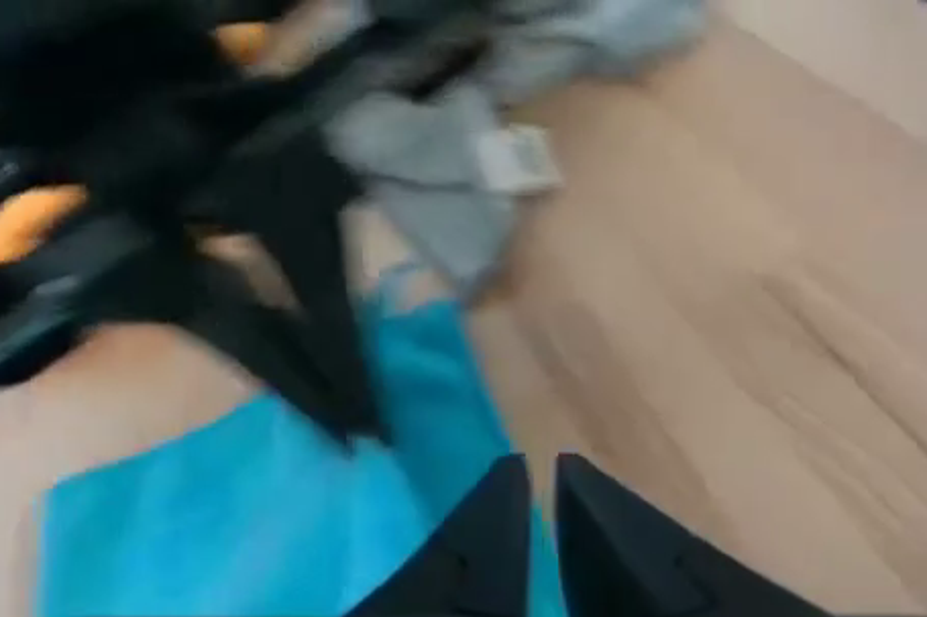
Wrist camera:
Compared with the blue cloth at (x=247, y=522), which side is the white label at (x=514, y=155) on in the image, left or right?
Right

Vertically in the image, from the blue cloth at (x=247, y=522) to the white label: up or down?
Up

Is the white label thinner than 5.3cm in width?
Yes

